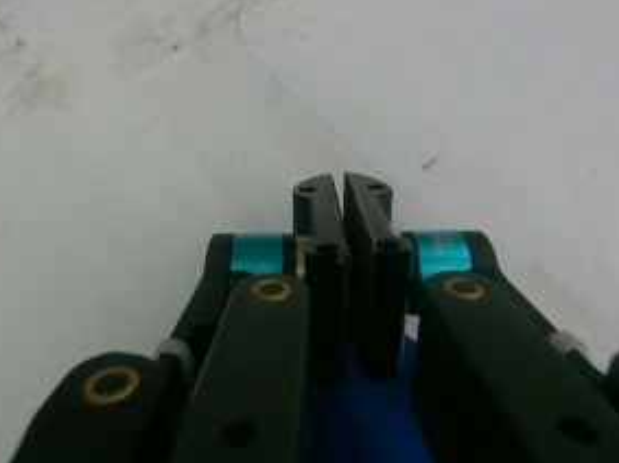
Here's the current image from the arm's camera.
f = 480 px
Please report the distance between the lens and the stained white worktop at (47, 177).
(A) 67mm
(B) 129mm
B

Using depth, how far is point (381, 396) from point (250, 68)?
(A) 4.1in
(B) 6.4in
A

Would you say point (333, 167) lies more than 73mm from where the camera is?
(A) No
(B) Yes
B

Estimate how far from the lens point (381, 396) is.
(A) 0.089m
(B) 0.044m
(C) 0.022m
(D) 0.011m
A

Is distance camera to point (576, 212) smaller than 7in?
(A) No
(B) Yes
B

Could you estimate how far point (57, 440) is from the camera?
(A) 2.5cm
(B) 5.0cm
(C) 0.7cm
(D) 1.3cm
B

